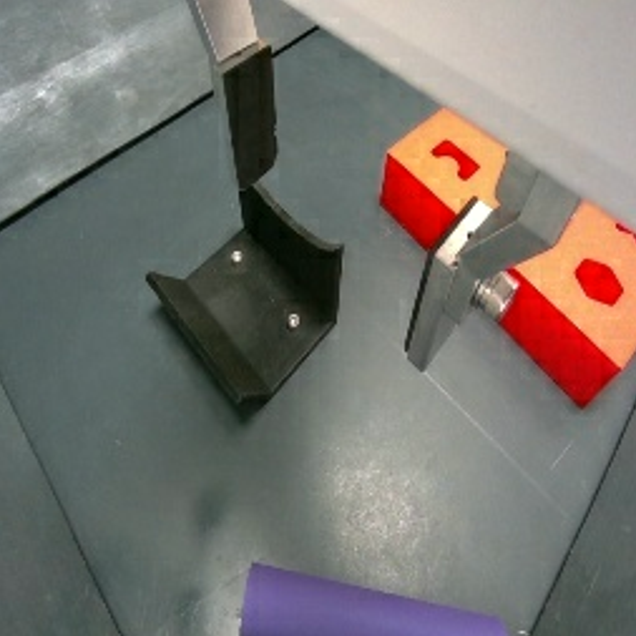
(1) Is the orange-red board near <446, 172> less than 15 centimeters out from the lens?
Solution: No
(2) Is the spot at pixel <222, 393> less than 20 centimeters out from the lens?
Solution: No
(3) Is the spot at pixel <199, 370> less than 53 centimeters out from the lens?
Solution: Yes
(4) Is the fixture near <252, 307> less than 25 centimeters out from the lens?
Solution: No
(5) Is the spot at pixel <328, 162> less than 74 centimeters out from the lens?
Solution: Yes
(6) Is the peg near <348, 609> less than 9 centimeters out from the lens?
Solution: No
